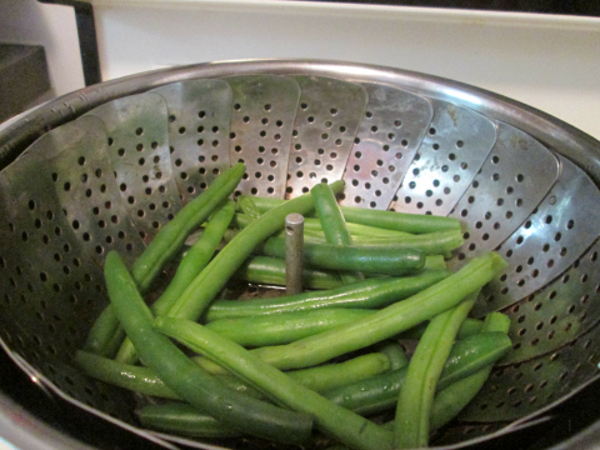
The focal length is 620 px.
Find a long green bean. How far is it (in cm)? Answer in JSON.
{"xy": [388, 318], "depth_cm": 20.1}
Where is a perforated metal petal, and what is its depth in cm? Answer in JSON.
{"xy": [141, 159], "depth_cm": 25.2}
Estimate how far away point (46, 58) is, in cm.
31.9
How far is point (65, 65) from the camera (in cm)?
32.3
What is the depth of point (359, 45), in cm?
30.2
